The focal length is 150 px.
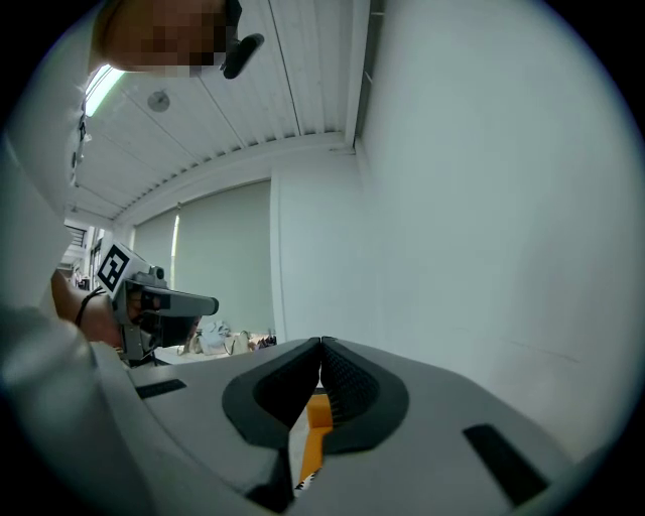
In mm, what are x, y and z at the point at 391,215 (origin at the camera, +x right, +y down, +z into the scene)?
(539, -332, 1097)

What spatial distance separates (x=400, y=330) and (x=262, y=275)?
1385 mm

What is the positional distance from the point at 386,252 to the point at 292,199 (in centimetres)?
103.5

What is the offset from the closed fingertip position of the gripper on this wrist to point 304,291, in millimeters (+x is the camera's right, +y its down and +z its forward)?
(-151, 258, 1258)

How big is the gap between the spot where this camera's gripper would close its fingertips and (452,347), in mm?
773

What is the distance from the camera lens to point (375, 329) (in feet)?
4.30

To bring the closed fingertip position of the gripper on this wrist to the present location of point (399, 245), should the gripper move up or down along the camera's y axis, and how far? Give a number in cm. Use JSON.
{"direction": "up", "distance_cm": 14.1}

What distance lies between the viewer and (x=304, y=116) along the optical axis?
1329 millimetres

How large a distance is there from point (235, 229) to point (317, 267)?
1.08 m

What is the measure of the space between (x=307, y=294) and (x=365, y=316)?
571mm

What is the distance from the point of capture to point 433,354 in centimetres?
59.9

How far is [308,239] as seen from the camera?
1415 millimetres

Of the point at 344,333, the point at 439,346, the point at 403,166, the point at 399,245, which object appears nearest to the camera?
the point at 439,346

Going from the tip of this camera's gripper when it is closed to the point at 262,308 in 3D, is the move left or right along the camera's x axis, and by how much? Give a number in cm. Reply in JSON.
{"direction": "left", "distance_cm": 63.5}

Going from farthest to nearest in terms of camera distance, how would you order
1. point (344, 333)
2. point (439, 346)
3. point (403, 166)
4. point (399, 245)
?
point (344, 333) > point (399, 245) > point (403, 166) > point (439, 346)

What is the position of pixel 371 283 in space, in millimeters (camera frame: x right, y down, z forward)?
(454, 239, 1354)

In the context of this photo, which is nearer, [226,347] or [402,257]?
[402,257]

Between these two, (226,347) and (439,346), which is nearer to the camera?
(439,346)

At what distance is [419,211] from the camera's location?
0.74 metres

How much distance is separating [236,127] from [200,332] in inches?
95.22

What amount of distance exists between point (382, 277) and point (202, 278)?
205.9 cm

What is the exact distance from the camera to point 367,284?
1.35m

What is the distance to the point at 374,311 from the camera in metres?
1.33

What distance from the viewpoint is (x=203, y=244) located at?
1.63 m

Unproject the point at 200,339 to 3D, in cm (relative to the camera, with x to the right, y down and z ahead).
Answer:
(-140.4, 93.7, 134.4)

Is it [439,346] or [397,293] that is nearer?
[439,346]

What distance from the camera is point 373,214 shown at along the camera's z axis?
1.36 metres
